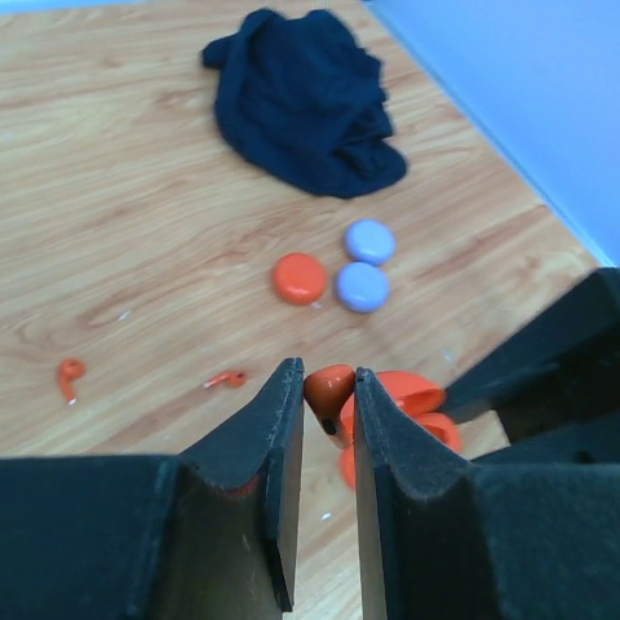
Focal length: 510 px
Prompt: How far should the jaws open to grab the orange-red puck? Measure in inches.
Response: 1.9

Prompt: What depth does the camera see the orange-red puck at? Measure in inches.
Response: 17.5

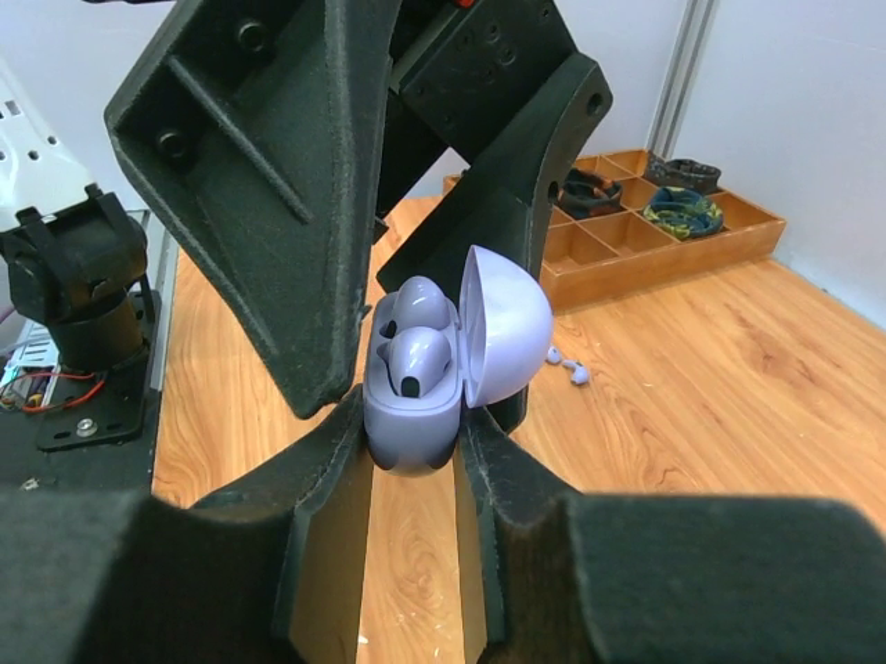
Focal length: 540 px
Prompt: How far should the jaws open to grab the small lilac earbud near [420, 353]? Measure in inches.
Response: 0.5

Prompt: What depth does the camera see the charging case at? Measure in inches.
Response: 4.0

